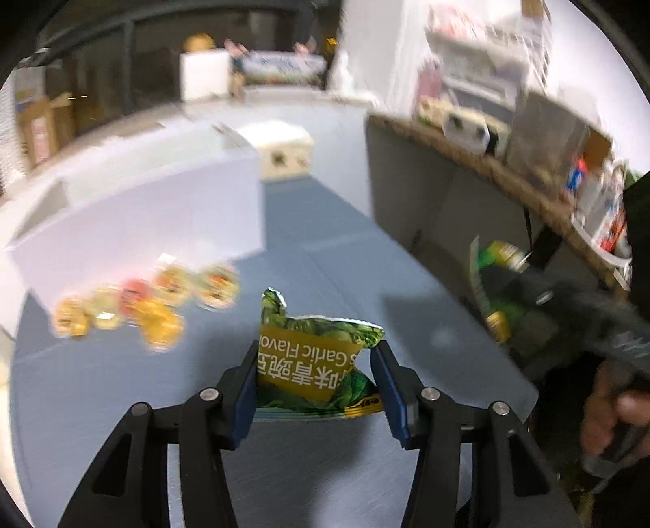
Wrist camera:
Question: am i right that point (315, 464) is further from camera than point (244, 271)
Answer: Nope.

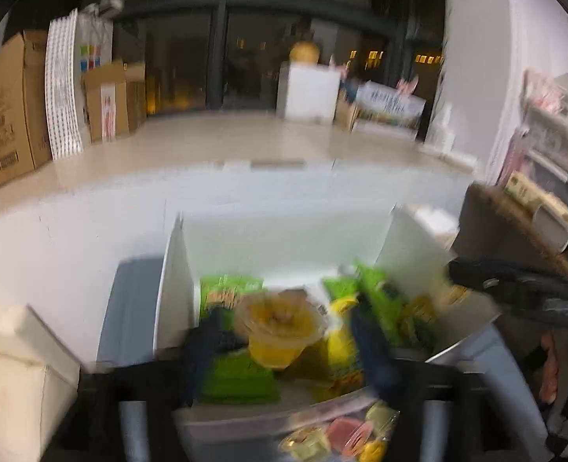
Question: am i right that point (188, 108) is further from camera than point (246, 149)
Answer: Yep.

